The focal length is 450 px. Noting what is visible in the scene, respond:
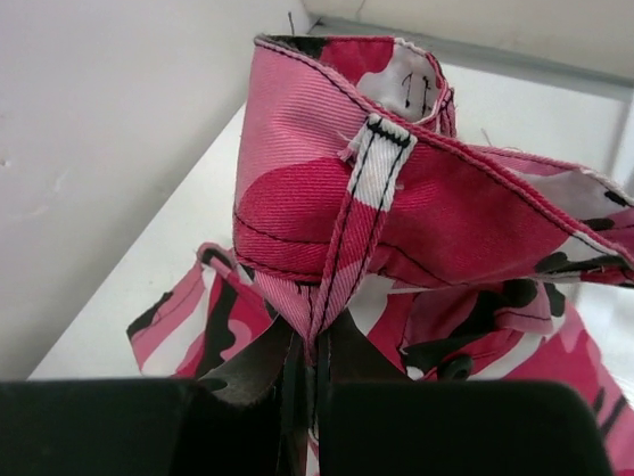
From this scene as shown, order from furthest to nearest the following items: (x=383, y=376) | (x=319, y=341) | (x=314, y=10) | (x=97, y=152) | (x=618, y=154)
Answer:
(x=314, y=10), (x=97, y=152), (x=618, y=154), (x=319, y=341), (x=383, y=376)

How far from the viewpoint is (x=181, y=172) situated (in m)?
0.663

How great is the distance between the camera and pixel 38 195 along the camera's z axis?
1.751ft

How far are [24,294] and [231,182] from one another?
11.64 inches

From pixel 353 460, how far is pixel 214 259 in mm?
521

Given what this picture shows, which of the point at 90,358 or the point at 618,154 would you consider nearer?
the point at 618,154

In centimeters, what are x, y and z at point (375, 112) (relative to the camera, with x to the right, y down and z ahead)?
(1.1, -2.5, 8.8)

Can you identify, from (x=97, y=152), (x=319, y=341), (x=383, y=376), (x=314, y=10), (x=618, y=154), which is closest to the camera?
(x=383, y=376)

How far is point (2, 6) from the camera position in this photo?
435 mm

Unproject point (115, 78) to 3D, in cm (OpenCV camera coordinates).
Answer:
(-23.7, -18.8, 53.7)

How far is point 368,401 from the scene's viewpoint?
3.3cm

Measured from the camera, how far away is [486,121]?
53.1 cm

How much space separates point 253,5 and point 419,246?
0.617 metres

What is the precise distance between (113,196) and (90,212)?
35 millimetres

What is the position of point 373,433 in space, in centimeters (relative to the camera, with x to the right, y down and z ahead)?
(0.4, 1.4, 3.1)

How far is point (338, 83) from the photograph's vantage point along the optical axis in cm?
9.0

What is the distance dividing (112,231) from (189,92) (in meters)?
0.217

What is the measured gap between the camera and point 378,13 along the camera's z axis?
2.140 ft

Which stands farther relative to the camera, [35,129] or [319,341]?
[35,129]

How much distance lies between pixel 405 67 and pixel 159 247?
0.553 metres

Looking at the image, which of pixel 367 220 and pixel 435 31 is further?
pixel 435 31

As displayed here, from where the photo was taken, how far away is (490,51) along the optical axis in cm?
58.0

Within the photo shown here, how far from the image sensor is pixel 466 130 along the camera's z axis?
53.5 cm
